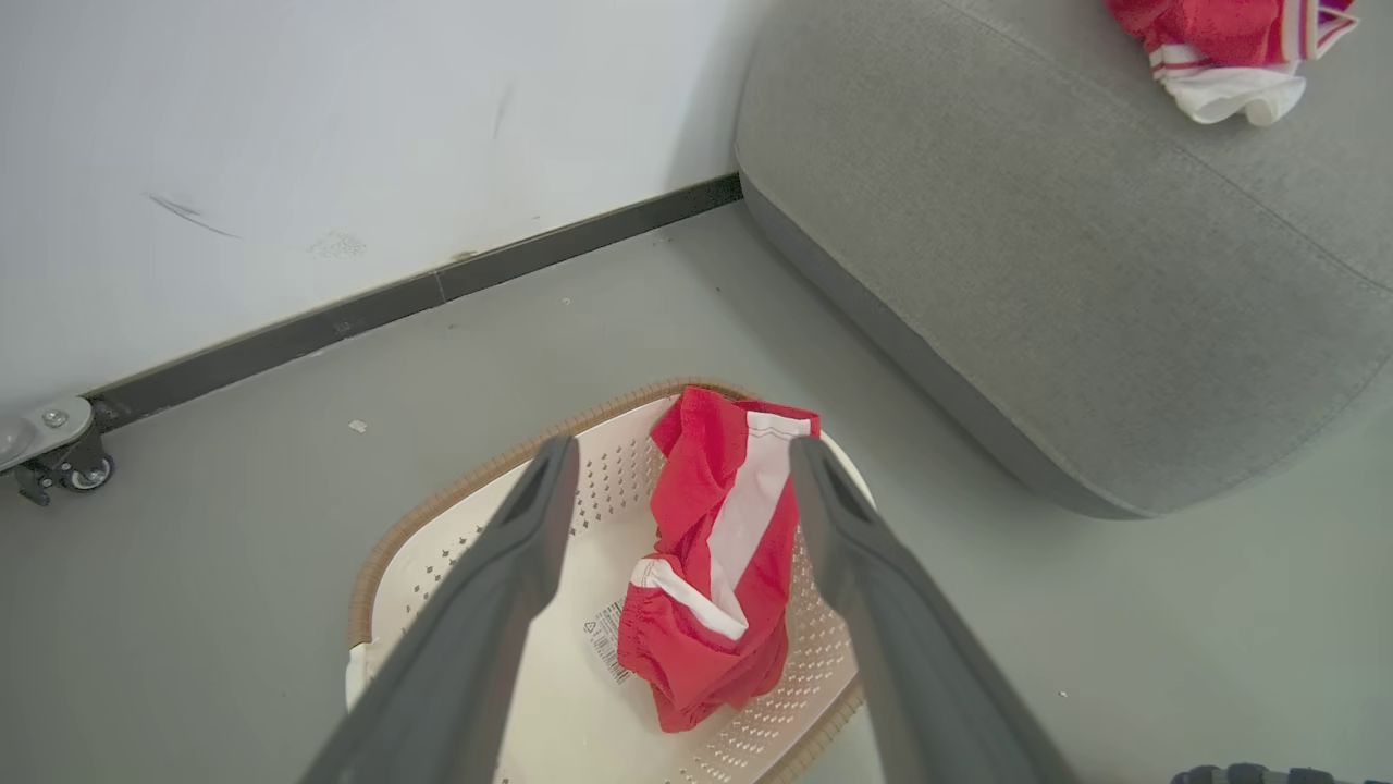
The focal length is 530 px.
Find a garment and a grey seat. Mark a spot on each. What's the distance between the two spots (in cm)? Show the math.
Garment: at (703, 638), depth: about 33.5 cm
Grey seat: at (1110, 262), depth: about 35.5 cm
Difference in the image plane: about 37.0 cm
Depth difference = 35.5 - 33.5 = 2.0 cm
Total distance = sqrt(difference in the image plane^2 + depth difference^2) = sqrt(37.0^2 + 2.0^2) = 37.1 cm
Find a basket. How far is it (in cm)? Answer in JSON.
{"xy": [582, 736], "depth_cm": 37.7}
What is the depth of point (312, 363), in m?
0.538
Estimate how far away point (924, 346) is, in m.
0.524
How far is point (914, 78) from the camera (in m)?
0.417
